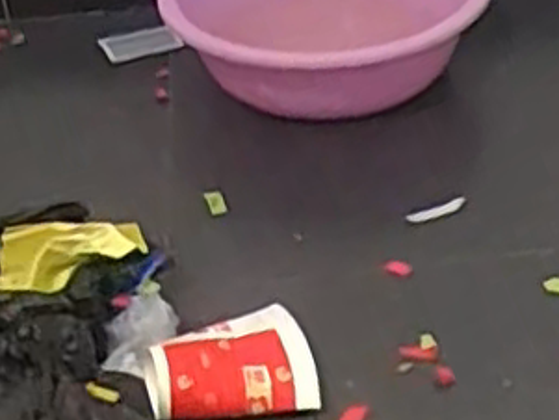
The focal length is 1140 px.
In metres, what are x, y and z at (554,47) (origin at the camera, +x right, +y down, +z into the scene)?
(0.342, -0.202, 1.393)

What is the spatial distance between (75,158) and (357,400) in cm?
62.9

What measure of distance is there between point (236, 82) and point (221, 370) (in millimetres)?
392

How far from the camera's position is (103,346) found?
0.99 metres

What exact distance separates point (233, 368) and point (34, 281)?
0.649 ft

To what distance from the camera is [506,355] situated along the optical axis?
37.00 inches

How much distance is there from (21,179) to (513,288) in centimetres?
66.8

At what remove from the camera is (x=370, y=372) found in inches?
37.23

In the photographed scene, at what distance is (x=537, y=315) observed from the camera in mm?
973

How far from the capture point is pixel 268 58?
3.766ft

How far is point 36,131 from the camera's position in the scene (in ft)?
4.64

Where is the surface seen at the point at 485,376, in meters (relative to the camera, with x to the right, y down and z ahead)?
(0.169, 0.136, 0.929)

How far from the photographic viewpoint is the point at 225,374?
2.989 ft

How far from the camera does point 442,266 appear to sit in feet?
3.42

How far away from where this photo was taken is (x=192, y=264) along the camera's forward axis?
106.7cm

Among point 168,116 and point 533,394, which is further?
point 168,116

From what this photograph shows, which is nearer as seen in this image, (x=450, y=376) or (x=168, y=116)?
(x=450, y=376)

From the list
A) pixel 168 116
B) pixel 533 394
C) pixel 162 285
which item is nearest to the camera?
pixel 533 394

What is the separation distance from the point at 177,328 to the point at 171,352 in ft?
0.20

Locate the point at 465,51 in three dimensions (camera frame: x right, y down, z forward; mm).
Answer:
(237, -203, 1439)

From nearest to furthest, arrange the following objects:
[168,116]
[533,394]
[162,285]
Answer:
[533,394]
[162,285]
[168,116]

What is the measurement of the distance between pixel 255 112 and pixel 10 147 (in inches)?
13.41
